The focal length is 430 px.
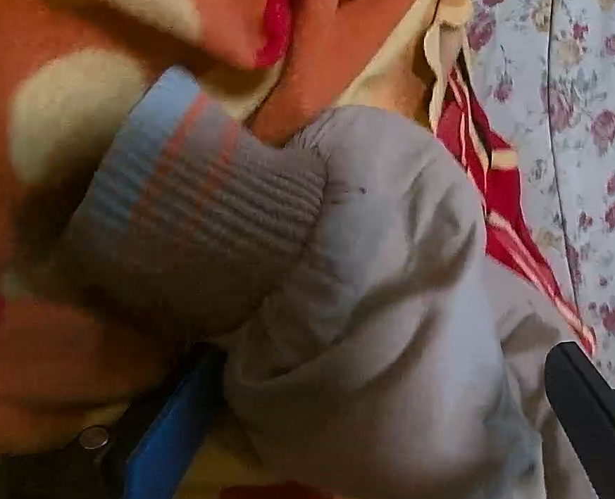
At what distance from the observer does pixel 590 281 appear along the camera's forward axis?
0.294 meters

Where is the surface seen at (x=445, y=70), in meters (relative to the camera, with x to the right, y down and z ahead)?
(0.071, -0.096, 0.209)

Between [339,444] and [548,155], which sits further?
[548,155]

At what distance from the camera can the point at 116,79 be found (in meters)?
0.080

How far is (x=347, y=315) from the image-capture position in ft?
0.303

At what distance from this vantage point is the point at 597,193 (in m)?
0.271

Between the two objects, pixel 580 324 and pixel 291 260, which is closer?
pixel 291 260

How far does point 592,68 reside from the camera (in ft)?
0.800

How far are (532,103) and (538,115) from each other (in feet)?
0.033

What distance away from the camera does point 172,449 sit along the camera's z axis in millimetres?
85

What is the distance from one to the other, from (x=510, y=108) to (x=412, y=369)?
0.808 ft

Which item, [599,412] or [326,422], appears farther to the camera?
[326,422]

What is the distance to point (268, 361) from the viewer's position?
0.098 metres

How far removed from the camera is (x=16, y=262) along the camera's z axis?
0.074 m

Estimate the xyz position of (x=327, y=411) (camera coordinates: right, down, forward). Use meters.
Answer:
(0.004, 0.037, 0.094)

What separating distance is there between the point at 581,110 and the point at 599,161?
0.042 meters

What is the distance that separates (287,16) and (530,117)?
0.781 feet

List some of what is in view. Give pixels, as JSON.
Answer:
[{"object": "ribbed striped cuff", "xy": [198, 192]}]
